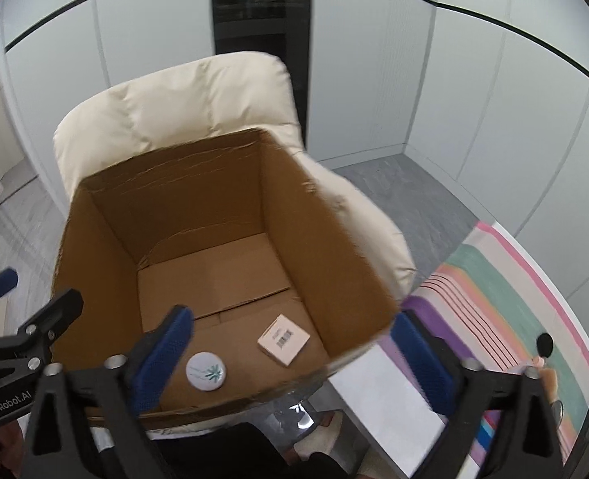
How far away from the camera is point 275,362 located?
328 mm

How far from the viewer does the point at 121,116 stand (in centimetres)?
35.9

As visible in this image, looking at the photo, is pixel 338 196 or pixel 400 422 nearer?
pixel 400 422

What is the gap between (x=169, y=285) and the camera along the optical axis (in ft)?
1.291

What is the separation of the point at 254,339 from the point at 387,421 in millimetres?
222

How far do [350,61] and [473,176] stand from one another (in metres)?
0.864

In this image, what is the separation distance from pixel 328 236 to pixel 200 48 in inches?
31.80

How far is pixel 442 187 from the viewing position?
1290 mm

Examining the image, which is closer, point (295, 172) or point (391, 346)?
point (295, 172)

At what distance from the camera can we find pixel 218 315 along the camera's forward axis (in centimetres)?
37.0

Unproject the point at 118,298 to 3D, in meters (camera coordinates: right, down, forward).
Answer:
(-0.250, 0.085, 0.289)

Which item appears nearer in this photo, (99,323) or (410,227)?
(99,323)

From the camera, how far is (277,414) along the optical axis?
604mm

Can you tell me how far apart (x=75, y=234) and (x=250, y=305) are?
276 mm

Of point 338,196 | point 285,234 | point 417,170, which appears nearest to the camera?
point 285,234

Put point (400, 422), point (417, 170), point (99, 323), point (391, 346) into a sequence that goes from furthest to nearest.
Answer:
point (417, 170), point (391, 346), point (400, 422), point (99, 323)

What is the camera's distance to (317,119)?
1.057m

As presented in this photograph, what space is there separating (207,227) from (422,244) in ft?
3.095

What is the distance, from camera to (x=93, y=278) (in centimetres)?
23.2

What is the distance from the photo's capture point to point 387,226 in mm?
354

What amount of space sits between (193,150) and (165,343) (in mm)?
291

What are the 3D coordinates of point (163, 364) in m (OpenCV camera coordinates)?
(-0.049, 0.047, 0.076)

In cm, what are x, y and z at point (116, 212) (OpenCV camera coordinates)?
(-26.9, -4.1, 31.1)
